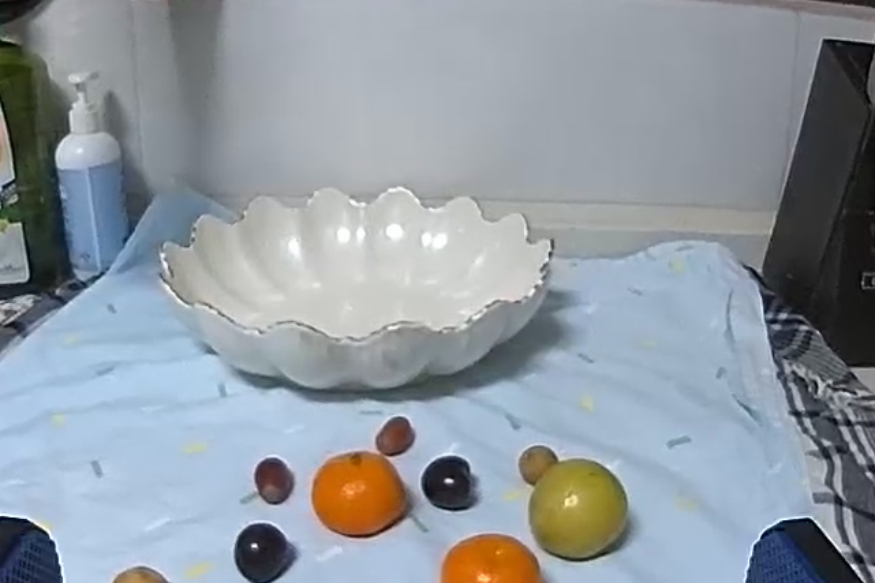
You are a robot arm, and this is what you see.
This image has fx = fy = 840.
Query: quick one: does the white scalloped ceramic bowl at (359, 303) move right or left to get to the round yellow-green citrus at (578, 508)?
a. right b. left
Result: a
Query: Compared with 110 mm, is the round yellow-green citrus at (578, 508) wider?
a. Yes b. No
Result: b
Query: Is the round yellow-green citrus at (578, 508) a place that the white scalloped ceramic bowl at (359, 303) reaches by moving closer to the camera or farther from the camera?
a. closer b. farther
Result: a
